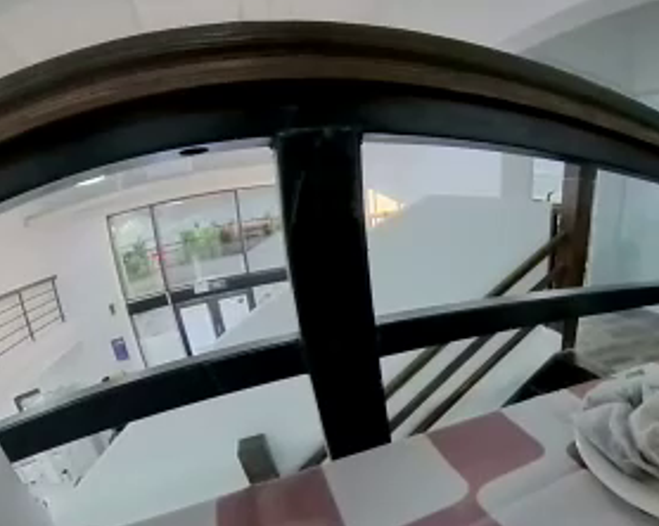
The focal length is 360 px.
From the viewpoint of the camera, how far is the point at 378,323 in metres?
0.306

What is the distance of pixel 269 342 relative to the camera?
0.982 feet

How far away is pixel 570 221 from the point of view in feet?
6.272

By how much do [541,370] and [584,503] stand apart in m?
2.205

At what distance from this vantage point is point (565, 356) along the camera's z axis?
1927 mm

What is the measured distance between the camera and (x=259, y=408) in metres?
1.822

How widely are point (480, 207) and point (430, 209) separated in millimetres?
298

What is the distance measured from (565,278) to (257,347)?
7.268 ft

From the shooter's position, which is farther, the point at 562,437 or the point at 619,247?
the point at 619,247

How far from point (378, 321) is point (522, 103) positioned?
222 mm

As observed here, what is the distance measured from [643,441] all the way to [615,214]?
4275 millimetres

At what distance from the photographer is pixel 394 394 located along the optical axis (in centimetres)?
186.9

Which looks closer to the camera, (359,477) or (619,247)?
(359,477)

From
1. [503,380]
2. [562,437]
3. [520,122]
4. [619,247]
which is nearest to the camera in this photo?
[562,437]

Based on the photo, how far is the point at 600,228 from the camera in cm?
338.1

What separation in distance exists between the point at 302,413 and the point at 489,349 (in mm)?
1155

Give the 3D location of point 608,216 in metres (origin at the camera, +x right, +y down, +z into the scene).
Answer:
(2.885, -0.754, 3.293)

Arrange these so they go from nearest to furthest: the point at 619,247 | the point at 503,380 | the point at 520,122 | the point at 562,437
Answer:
the point at 562,437, the point at 520,122, the point at 503,380, the point at 619,247

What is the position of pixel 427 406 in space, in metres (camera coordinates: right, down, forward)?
(0.524, 0.801, 1.901)

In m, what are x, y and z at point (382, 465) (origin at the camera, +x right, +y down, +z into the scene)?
(0.026, 0.124, 0.202)

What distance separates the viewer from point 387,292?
1.889m

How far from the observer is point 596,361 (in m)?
1.805
